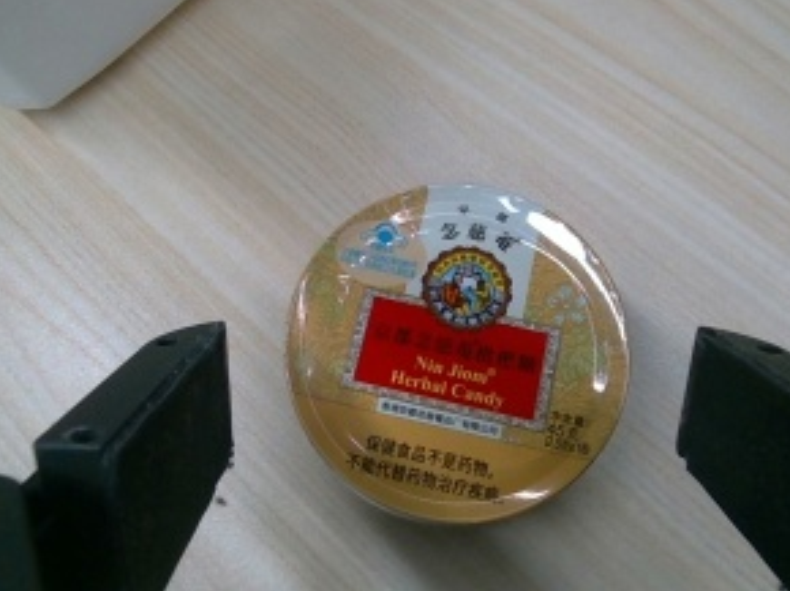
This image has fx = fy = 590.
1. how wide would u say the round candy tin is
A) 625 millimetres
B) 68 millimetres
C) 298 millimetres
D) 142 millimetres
B
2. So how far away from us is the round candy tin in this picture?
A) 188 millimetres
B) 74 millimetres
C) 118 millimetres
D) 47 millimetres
C
